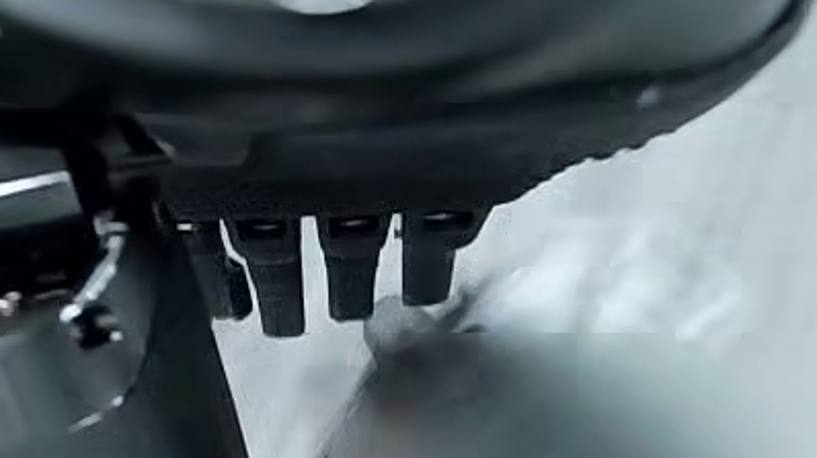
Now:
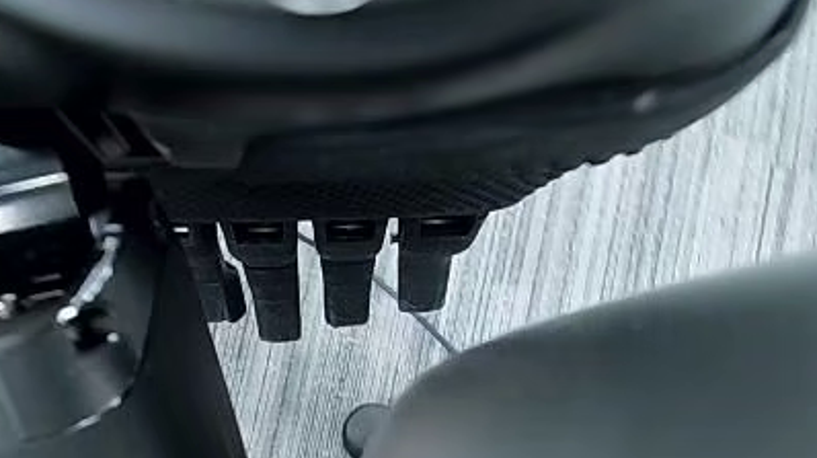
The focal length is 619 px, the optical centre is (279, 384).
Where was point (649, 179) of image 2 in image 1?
hidden
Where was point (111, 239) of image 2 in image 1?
on the gripper
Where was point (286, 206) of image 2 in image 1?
on the gripper
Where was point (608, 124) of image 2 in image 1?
on the gripper
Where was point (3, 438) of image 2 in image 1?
on the gripper
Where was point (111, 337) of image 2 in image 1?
on the gripper
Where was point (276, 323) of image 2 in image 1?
on the gripper
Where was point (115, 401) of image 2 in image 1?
on the gripper
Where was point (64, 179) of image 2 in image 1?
on the gripper
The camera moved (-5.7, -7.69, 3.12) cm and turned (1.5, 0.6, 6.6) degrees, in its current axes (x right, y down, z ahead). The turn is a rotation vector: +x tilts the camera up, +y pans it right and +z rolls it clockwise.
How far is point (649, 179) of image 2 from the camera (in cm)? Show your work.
Match in image 1: hidden, so can't triangulate
Depth by eye ≈ 55.1 cm
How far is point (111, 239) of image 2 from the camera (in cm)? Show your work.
Match in image 1: it moves with the camera, so can't triangulate
Depth by eye ≈ 5.5 cm
